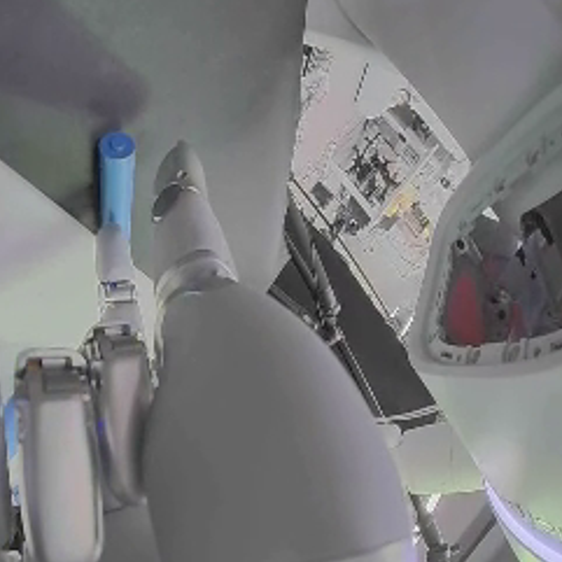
Query: Which one is less deep in the scene, the spot at pixel x=201, y=50 or the spot at pixel x=348, y=43?
a: the spot at pixel x=201, y=50 b: the spot at pixel x=348, y=43
Result: a
Query: Is it the case that the spot at pixel x=264, y=150 lies farther from the camera than the spot at pixel x=332, y=199?
a: No b: Yes
Result: a
Query: which is deeper the spot at pixel x=113, y=85 or the spot at pixel x=395, y=143
a: the spot at pixel x=113, y=85 b: the spot at pixel x=395, y=143
Result: b
Query: Say the depth of the spot at pixel x=43, y=124.
a: 0.048 m b: 0.077 m
Result: b
